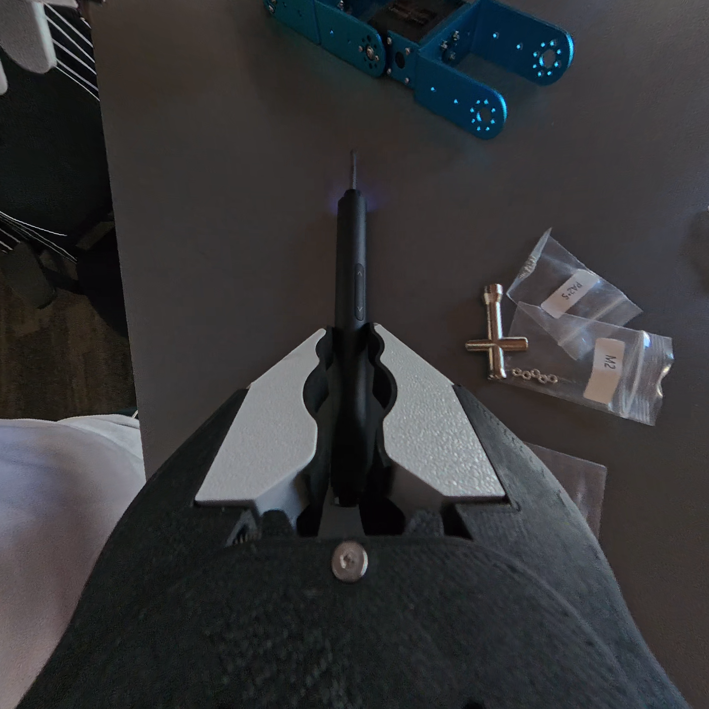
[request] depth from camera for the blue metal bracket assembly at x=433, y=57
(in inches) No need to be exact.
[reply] 7in
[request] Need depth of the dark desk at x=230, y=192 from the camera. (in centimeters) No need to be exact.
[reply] 19cm
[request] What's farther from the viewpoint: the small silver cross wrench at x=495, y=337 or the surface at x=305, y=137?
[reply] The surface at x=305, y=137
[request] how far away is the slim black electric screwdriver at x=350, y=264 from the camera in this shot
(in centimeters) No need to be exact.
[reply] 15cm
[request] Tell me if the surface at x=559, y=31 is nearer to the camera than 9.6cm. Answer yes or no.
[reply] No
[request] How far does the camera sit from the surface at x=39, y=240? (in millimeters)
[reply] 905mm
